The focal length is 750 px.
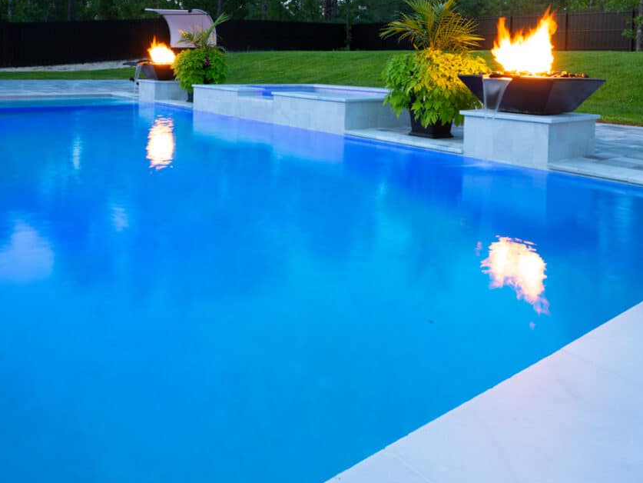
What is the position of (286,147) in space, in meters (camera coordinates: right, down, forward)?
(-0.49, -1.30, 10.43)

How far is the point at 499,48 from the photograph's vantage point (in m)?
9.38

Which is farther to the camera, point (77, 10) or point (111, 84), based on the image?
point (77, 10)

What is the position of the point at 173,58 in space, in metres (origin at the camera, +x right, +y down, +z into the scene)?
(-3.68, -4.55, 18.60)

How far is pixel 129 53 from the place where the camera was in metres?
33.4

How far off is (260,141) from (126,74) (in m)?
20.8

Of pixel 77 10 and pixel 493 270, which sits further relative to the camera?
pixel 77 10

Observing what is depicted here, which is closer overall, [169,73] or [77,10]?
[169,73]

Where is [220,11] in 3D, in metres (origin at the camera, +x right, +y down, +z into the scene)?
(-5.21, -11.82, 38.57)

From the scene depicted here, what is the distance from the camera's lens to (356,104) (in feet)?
39.2

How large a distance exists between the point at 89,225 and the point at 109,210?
60 cm

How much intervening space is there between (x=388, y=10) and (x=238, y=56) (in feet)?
56.1

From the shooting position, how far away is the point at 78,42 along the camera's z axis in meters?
32.4

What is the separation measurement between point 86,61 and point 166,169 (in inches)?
1056

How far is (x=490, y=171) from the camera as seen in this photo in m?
8.44

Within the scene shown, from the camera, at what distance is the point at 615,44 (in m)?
25.0

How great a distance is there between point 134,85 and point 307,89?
8.12 metres

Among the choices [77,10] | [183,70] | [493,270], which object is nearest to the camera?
[493,270]

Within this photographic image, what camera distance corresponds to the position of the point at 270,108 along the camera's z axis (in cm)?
1382

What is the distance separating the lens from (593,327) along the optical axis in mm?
3715

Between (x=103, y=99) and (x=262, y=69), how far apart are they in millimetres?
6593

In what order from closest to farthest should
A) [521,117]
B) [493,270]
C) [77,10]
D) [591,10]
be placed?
[493,270]
[521,117]
[591,10]
[77,10]

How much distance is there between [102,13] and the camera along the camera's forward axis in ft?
137
